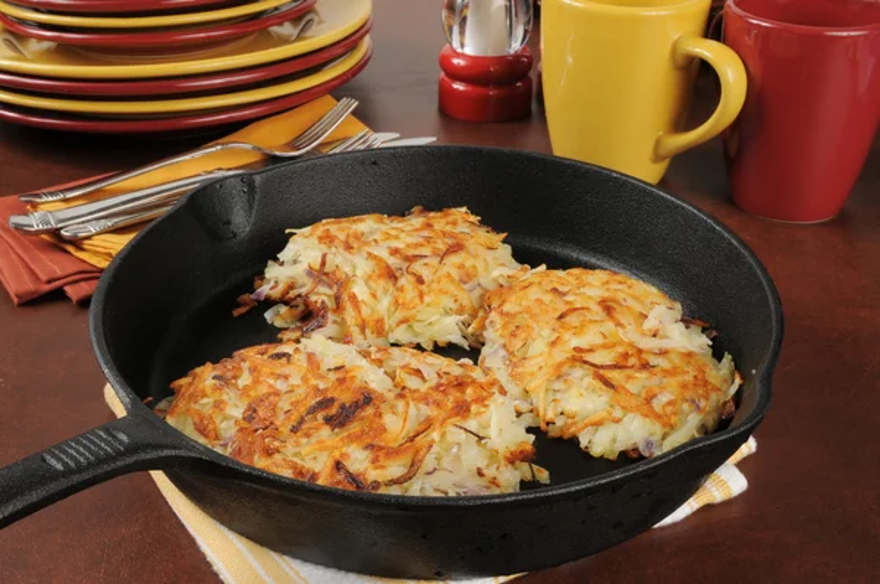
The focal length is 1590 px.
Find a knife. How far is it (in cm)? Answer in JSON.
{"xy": [153, 197], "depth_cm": 75.4}
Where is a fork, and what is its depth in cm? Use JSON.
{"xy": [173, 195], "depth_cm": 75.8}
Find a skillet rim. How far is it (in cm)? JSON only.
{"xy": [448, 502], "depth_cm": 52.8}
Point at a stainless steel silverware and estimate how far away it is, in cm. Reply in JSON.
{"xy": [198, 153], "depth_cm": 79.4}
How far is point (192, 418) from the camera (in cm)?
61.8
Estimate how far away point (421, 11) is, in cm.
108.1
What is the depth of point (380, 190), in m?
0.752
